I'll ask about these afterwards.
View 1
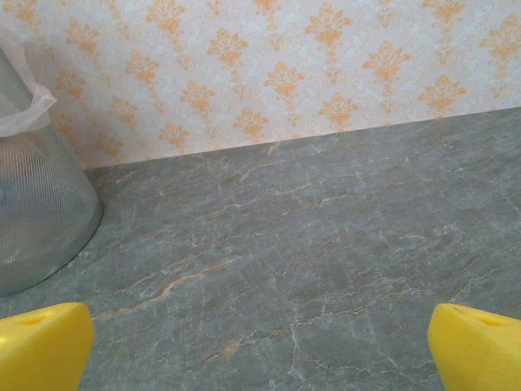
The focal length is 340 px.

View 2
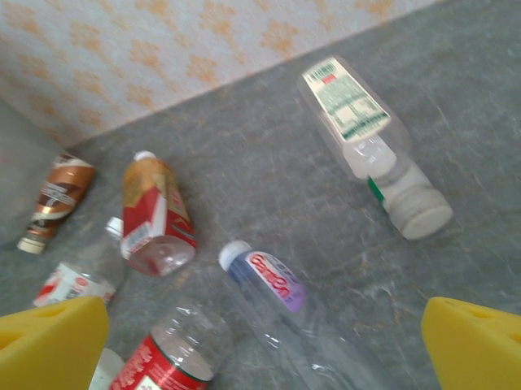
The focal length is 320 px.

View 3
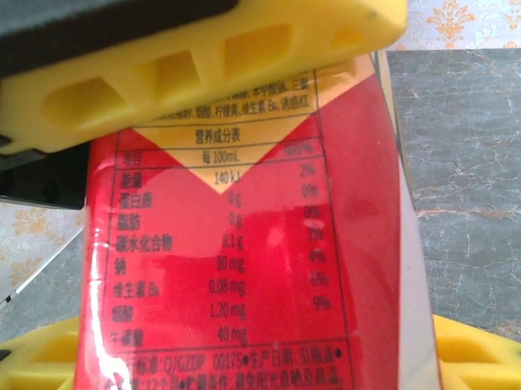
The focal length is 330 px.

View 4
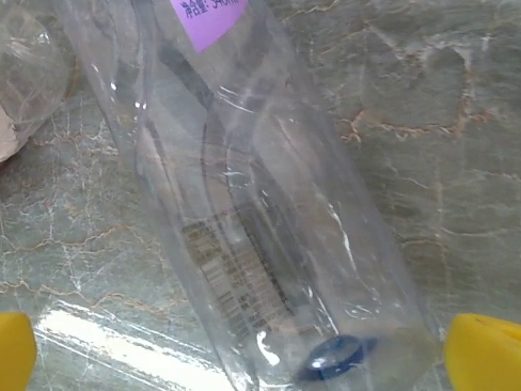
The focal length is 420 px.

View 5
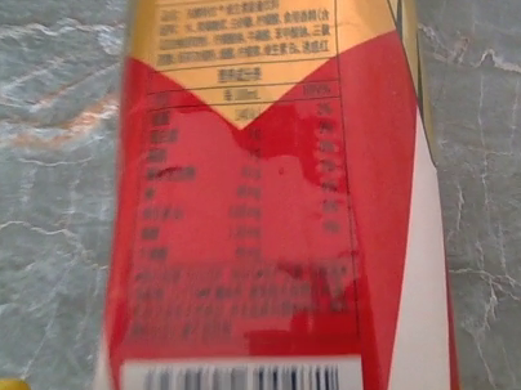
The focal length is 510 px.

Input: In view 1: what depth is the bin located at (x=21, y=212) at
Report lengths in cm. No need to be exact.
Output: 41 cm
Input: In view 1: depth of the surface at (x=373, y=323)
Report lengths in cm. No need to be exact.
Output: 30 cm
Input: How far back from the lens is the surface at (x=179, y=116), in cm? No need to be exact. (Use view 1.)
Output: 57 cm
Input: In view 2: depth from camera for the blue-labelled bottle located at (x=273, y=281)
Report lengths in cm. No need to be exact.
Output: 24 cm
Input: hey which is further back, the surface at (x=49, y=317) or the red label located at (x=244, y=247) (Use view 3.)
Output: the surface at (x=49, y=317)
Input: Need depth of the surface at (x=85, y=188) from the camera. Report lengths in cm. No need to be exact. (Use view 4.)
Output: 16 cm
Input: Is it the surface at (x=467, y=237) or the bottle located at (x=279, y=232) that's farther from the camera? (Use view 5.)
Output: the surface at (x=467, y=237)
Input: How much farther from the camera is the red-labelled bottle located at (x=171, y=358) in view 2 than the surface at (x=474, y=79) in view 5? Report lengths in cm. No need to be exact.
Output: 9 cm
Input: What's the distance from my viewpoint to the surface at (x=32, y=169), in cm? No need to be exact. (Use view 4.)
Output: 16 cm
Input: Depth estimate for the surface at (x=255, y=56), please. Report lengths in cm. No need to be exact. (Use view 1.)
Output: 48 cm
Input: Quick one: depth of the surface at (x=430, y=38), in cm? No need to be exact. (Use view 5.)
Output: 15 cm
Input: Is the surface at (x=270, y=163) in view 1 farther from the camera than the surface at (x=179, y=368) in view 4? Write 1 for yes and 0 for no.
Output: 1
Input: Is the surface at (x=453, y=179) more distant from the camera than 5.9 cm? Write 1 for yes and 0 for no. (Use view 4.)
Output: 1
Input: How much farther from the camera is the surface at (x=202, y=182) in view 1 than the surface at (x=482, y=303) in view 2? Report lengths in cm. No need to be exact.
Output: 32 cm
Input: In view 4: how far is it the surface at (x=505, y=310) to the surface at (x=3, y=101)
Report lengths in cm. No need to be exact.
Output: 17 cm
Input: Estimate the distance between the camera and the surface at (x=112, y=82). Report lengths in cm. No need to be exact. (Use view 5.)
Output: 16 cm
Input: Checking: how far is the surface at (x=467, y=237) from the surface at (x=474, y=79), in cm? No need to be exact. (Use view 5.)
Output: 5 cm
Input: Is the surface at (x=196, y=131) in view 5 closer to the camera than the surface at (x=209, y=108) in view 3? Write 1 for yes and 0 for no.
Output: 0
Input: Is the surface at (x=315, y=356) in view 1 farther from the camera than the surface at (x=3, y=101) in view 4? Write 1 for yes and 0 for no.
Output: 1
